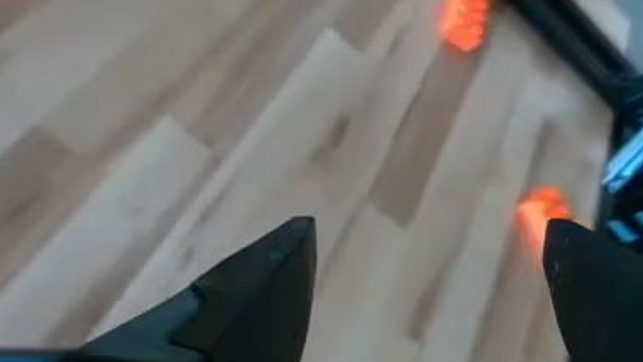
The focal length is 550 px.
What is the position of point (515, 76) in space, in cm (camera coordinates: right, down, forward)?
(18.8, -10.1, 50.9)

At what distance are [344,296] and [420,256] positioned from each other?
0.070 m

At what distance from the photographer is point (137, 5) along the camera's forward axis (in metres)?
0.346

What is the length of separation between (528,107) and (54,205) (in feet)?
1.322

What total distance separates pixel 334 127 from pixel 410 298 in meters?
0.130

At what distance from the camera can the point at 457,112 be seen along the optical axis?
45.5 centimetres

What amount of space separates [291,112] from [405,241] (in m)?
0.121

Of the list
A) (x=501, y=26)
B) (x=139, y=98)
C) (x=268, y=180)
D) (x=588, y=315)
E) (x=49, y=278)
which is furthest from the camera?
(x=501, y=26)

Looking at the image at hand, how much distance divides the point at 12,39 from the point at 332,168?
0.197 metres

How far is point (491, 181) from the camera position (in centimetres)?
45.0

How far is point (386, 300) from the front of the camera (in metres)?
0.369

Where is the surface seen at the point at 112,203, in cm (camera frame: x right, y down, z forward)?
(-10.9, 1.2, 30.6)

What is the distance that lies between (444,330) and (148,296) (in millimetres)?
198

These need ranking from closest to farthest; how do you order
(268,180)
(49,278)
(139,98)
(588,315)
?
(588,315), (49,278), (139,98), (268,180)

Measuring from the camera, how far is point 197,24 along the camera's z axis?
36.2 centimetres

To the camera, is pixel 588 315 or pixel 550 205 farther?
pixel 550 205

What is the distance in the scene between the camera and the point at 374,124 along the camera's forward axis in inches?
16.06

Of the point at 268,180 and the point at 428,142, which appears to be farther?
the point at 428,142

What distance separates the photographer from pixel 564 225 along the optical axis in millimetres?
96

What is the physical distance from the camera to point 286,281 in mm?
85

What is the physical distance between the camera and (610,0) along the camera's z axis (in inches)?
24.49

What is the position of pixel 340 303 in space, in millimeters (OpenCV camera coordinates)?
(13, 77, 352)
